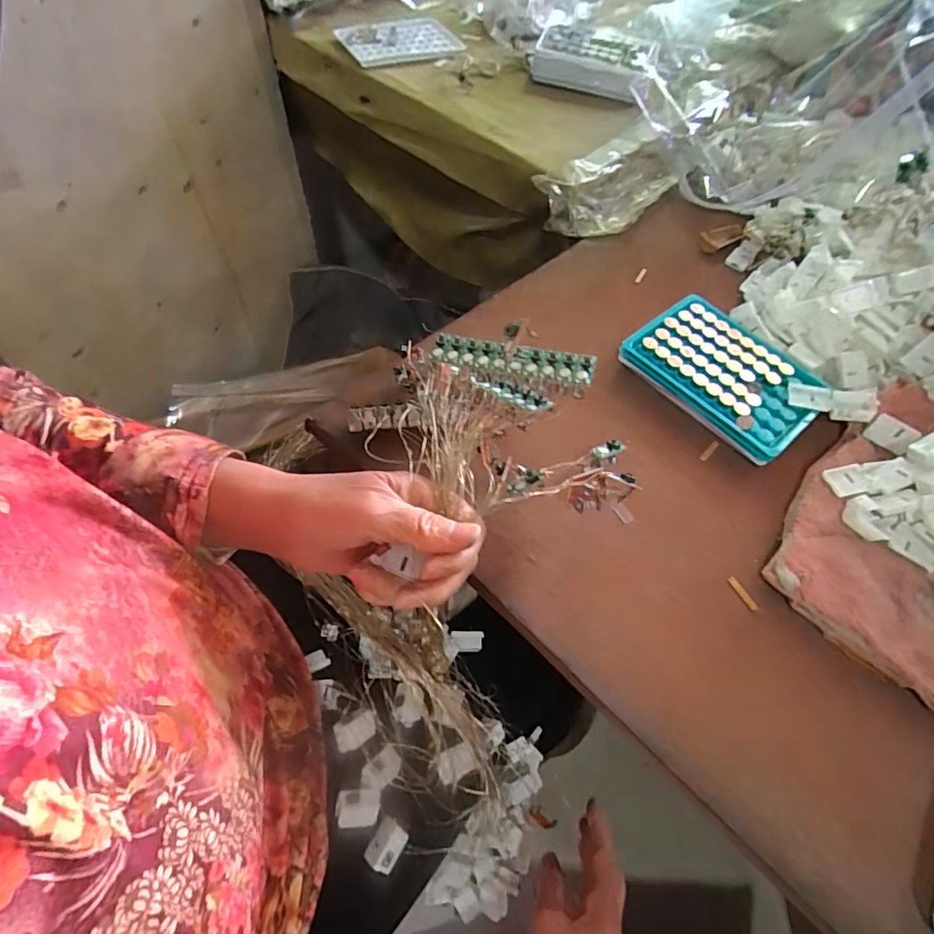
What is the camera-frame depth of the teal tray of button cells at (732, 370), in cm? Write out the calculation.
Edges: (652, 319), (803, 431)
Real size across the view ~ 14.2 cm
Apparent size = sqrt((803 - 652)**2 + (431 - 319)**2) = 188 px
Focal length ~ 520 px
Depth = focal length * real size / apparent size = 520 * 14.2 / 188 = 39.3 cm
